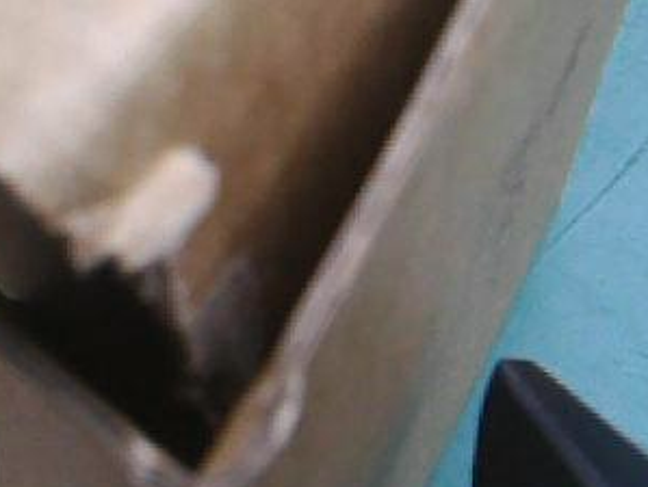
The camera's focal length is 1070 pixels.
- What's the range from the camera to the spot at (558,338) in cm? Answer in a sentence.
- From the look of it, the spot at (558,338) is 24 cm from the camera.
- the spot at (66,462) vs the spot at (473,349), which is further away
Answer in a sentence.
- Of the spot at (66,462) and the spot at (473,349), the more remote from the camera is the spot at (66,462).
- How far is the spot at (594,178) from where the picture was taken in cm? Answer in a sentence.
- The camera is separated from the spot at (594,178) by 25 cm.
